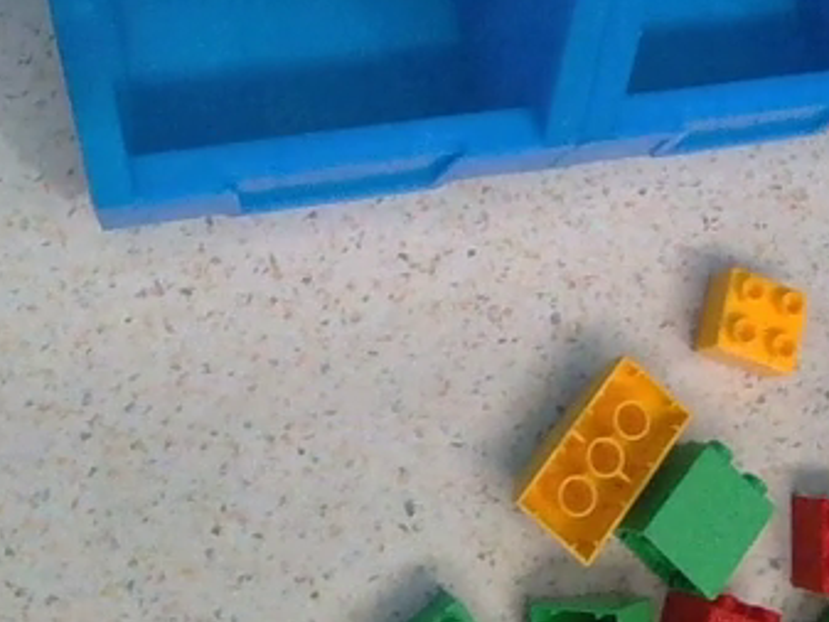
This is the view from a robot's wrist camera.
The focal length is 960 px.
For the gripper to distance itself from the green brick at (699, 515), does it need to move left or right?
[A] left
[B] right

A

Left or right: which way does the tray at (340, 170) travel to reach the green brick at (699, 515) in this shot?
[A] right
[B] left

A

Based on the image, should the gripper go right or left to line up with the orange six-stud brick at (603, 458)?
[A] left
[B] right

B

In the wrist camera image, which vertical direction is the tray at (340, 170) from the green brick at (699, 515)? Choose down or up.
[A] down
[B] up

B

